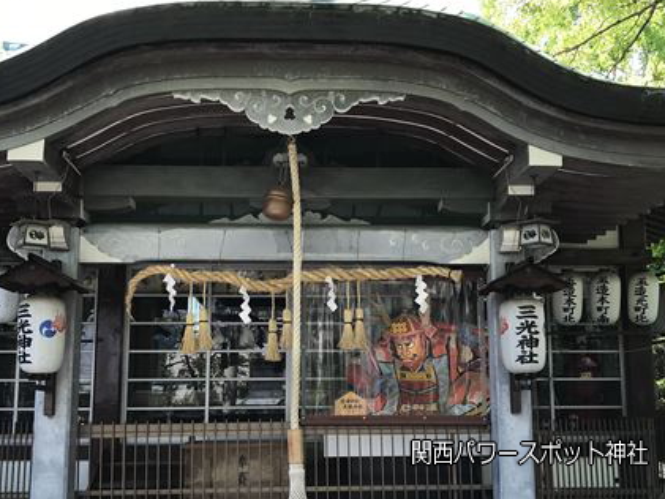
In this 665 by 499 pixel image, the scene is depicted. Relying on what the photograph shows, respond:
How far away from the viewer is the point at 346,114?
7.23m

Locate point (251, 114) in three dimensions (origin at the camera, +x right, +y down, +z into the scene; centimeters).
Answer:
(-72, -121, 623)

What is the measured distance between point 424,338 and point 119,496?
4051 millimetres

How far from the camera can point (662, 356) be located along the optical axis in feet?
54.3

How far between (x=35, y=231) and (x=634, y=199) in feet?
21.3

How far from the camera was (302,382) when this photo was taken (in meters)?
8.22

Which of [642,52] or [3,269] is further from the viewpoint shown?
[642,52]

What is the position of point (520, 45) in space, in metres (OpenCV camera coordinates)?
(1.70, -1.84, 6.24)

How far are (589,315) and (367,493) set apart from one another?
144 inches

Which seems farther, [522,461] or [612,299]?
[612,299]

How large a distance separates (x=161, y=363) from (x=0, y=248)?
2484 mm

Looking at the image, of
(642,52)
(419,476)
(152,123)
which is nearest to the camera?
(152,123)

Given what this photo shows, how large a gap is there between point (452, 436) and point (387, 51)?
4.27 meters

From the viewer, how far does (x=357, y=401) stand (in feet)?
26.4

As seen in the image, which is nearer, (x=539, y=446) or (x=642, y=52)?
(x=539, y=446)

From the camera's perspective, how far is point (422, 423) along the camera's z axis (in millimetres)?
7472

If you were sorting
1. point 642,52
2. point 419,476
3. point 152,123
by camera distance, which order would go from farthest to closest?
1. point 642,52
2. point 419,476
3. point 152,123

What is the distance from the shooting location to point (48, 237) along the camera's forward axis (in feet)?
23.4

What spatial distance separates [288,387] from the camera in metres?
8.22

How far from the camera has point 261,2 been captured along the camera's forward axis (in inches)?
228

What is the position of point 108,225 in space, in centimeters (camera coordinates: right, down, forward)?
(-243, -26, 746)

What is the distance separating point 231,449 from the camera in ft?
25.1

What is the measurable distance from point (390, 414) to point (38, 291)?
4.10 meters
